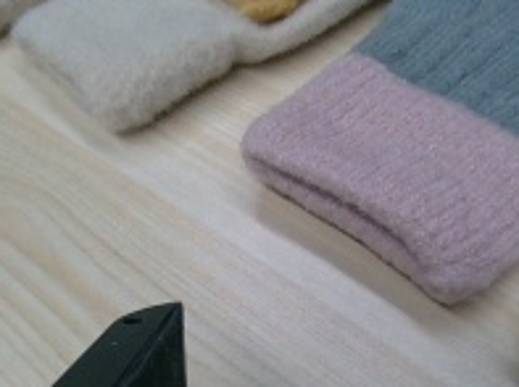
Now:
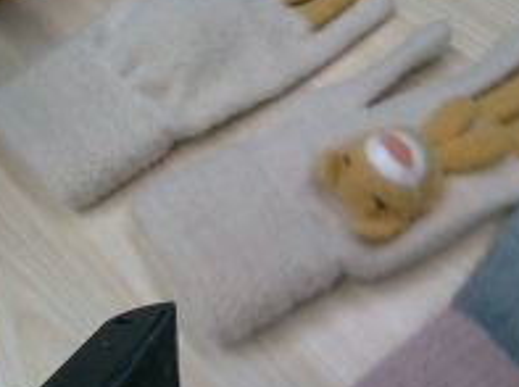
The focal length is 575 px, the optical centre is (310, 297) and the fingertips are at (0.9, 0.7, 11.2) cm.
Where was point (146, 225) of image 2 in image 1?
[31, 38]
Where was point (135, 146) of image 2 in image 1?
out of view
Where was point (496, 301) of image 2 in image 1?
[391, 45]
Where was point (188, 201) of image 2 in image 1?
[73, 11]
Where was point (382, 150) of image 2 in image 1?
out of view
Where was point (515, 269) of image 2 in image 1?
[406, 26]
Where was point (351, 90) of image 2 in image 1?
out of view
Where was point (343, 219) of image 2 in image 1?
[231, 12]
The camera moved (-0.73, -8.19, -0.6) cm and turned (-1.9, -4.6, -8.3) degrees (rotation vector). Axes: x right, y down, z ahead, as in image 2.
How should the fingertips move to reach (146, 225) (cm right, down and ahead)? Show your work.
In image 1: (31, 38)
Lens distortion: small
With the camera's turn undone = (31, 38) rotated by (1.9, 4.6, 8.3) degrees = (122, -10)
Parallax in y = -10 - 225 = -235 px
Pixels from centre = -10 - 297 = -307 px
Depth = (focal length * move down - pixels from centre * move ahead) / parallax = (575 * (-8.19) - (-307) * (-0.6)) / (-235) = (-4709.25 - 184.2) / (-235) = -4893.45 / (-235) = 20.8 cm
Right of the camera = (x - centre x) * depth / focal length = (146 - 310) * 20.8 / 575 = -5.9 cm
Down from the camera = (y - centre y) * depth / focal length = (225 - 297) * 20.8 / 575 = -2.6 cm
Offset = (right, down, depth) - fingertips = (-5.9, -2.6, 20.8) - (0.9, 0.7, 11.2) = (-6.8, -3.3, 9.6) cm
Would the fingertips close on that exact spot? no
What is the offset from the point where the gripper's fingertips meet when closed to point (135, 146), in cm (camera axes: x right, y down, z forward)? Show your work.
In image 1: out of view, so can't triangulate
Depth ~ 23.5 cm
Right of the camera = (x - centre x) * depth / focal length = (135 - 310) * 23.5 / 575 = -7.2 cm
Down from the camera = (y - centre y) * depth / focal length = (146 - 297) * 23.5 / 575 = -6.2 cm
Offset = (right, down, depth) - fingertips = (-7.2, -6.2, 23.5) - (0.9, 0.7, 11.2) = (-8.1, -6.9, 12.3) cm
Would the fingertips close on that exact spot? no
